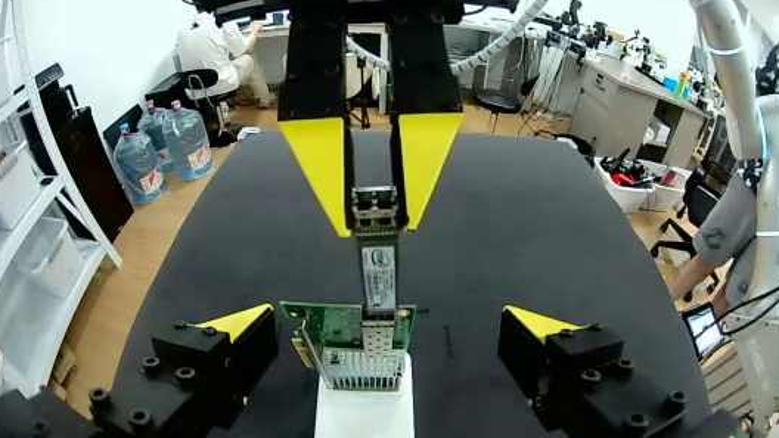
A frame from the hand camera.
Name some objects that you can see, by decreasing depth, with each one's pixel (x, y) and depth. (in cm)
black office chair: [509, 99], 182.8 cm
black office chair: [196, 81], 170.9 cm
clear plastic water bottle: [151, 123], 151.4 cm
clear plastic water bottle: [185, 130], 150.3 cm
white storage bin: [627, 199], 143.5 cm
grey desk cabinet: [613, 112], 142.6 cm
clear plastic water bottle: [136, 157], 133.8 cm

